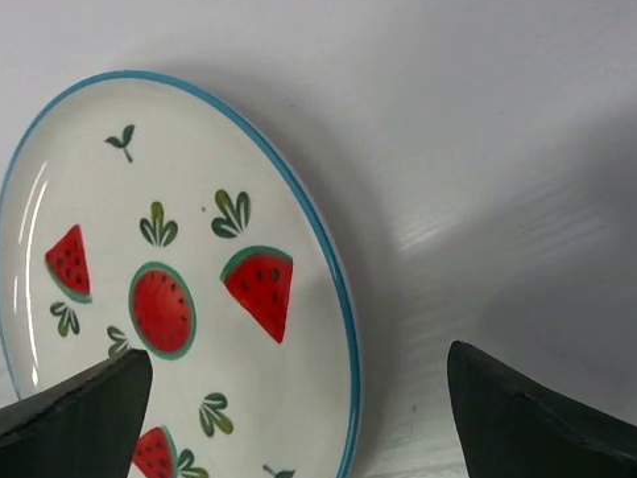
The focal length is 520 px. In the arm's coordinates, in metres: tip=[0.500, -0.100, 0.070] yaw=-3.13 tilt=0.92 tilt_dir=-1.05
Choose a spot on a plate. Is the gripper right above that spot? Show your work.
Plate: pixel (157, 230)
Where the gripper would land: (342, 342)
Offset right in the image ≈ -0.092 m
Offset up in the image ≈ 0.037 m
Image right, in the arm's axes = (cos(yaw), sin(yaw)) = (cos(-3.13), sin(-3.13)) = (-1.000, -0.012)
Image up, in the arm's axes = (-sin(yaw), cos(yaw)) = (0.012, -1.000)
Move = offset right × image right + offset up × image up = -0.092 × (-1.000, -0.012) + 0.037 × (0.012, -1.000) = (0.092, -0.036) m
New position = tip + move = (0.500, -0.100) + (0.092, -0.036) = (0.592, -0.136) m
Length of the move = √(0.092² + (-0.036)²) = 0.099 m
Lined up (within 0.02 m)? 0.099 ≥ 0.02, so no
